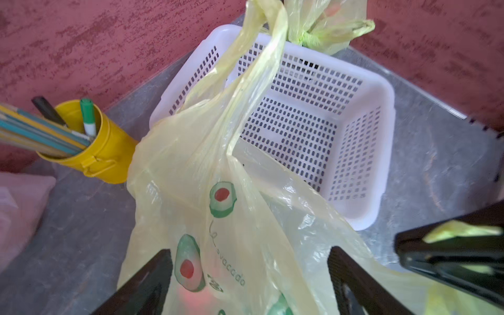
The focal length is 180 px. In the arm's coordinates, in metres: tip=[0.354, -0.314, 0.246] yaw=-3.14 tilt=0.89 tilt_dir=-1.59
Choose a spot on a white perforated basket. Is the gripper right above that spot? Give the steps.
White perforated basket: pixel (387, 109)
Spot straight below the gripper: (247, 246)
Gap right in the image ≈ 0.229 m
Gap up in the image ≈ 0.194 m
Image right, in the arm's axes = (cos(yaw), sin(yaw)) = (cos(-3.14), sin(-3.14)) = (-1.000, -0.002)
Image up, in the arm's axes = (-sin(yaw), cos(yaw)) = (0.002, -1.000)
Move = gap right · image right + gap up · image up = 0.229 · (-1.000, -0.002) + 0.194 · (0.002, -1.000) = (-0.229, -0.194) m
Target = tip + move = (0.354, -0.314) + (-0.229, -0.194) = (0.125, -0.508) m
Distance to move = √((-0.229)² + (-0.194)²) = 0.300 m
Lined up (within 0.02 m)? 0.300 ≥ 0.02, so no
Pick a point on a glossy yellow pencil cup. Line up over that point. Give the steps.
Glossy yellow pencil cup: pixel (106, 152)
Spot straight below the gripper: (247, 246)
Gap right in the image ≈ -0.215 m
Gap up in the image ≈ 0.122 m
Image right, in the arm's axes = (cos(yaw), sin(yaw)) = (cos(-3.14), sin(-3.14)) = (-1.000, -0.002)
Image up, in the arm's axes = (-sin(yaw), cos(yaw)) = (0.002, -1.000)
Move = gap right · image right + gap up · image up = -0.215 · (-1.000, -0.002) + 0.122 · (0.002, -1.000) = (0.215, -0.122) m
Target = tip + move = (0.354, -0.314) + (0.215, -0.122) = (0.569, -0.436) m
Distance to move = √(0.215² + (-0.122)²) = 0.247 m
Lined up before moving (within 0.02 m)? 0.247 ≥ 0.02, so no
